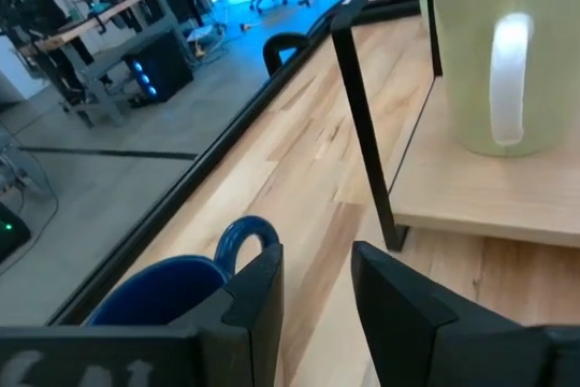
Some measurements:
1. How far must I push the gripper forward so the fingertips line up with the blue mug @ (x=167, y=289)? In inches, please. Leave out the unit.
3.9
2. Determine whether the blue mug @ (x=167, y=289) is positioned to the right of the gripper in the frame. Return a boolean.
False
